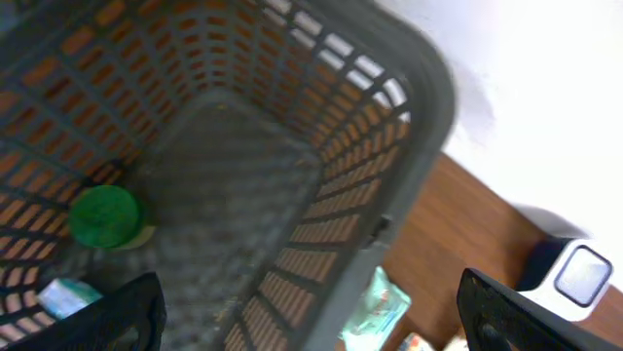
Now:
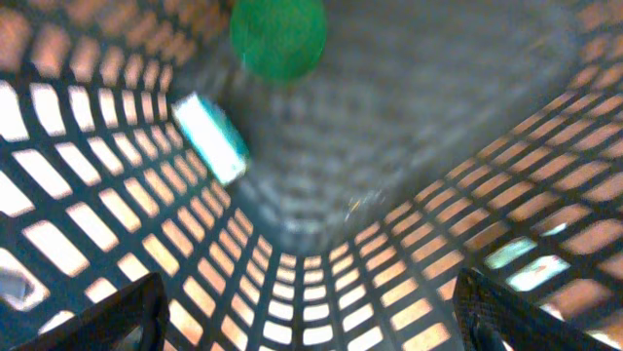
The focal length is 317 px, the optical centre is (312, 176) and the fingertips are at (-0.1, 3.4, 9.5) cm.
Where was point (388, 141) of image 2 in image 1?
[228, 257]
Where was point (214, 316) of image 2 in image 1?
out of view
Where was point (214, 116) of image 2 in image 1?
[76, 290]
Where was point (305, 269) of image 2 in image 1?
out of view
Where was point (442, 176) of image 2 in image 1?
[272, 266]
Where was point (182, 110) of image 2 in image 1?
[44, 294]
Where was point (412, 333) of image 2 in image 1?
out of view
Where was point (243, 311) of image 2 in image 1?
out of view
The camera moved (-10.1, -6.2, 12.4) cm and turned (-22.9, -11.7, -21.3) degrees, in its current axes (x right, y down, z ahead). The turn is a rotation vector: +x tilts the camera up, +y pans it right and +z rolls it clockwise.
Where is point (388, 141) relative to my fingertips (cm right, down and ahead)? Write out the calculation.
Match in image 1: (228, 257)
Lens distortion: small
Corrected for the turn = (228, 257) rotated by (22.9, 11.7, 21.3) degrees = (295, 107)
Disparity in x = 295 - 388 = -93 px
Pixels from centre = 295 - 312 = -17 px
Depth = (focal length * move right - pixels from centre * move ahead) / disparity = (317 * (-10.1) - (-17) * 12.4) / (-93) = (-3201.7 - (-210.8)) / (-93) = -2990.9 / (-93) = 32.2 cm
Right of the camera = (x - centre x) * depth / focal length = (388 - 312) * 32.2 / 317 = 7.7 cm
Down from the camera = (y - centre y) * depth / focal length = (141 - 176) * 32.2 / 317 = -3.6 cm
Offset = (right, down, depth) - fingertips = (7.7, -3.6, 32.2) - (-0.1, 3.4, 9.5) = (7.8, -7.0, 22.7) cm
Would the fingertips close on that exact spot? no
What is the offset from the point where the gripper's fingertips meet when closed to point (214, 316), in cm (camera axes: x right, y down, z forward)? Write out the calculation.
Match in image 1: out of view, so can't triangulate
Depth by eye ~ 20.2 cm
Right of the camera = (x - centre x) * depth / focal length = (214 - 312) * 20.2 / 317 = -6.2 cm
Down from the camera = (y - centre y) * depth / focal length = (316 - 176) * 20.2 / 317 = 8.9 cm
Offset = (right, down, depth) - fingertips = (-6.2, 8.9, 20.2) - (-0.1, 3.4, 9.5) = (-6.1, 5.5, 10.7) cm
Would the fingertips close on that exact spot? no
